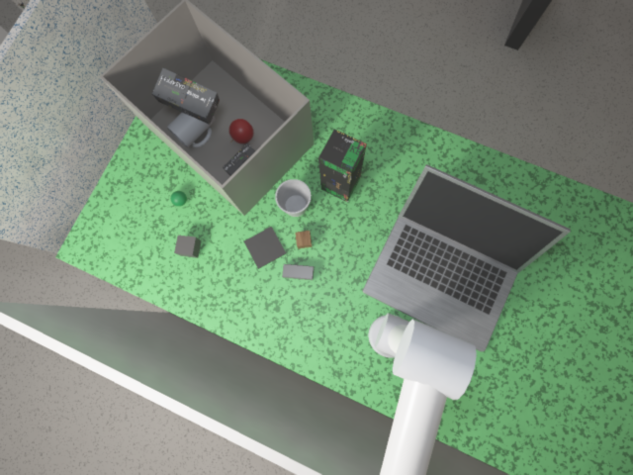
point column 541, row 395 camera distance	94.5 cm
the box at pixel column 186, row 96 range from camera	93.7 cm
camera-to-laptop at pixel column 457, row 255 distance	100.3 cm
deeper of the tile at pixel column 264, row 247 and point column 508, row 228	the tile at pixel column 264, row 247
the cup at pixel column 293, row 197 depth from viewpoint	105.7 cm
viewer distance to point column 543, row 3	184.1 cm
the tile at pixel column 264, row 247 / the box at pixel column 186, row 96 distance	39.1 cm
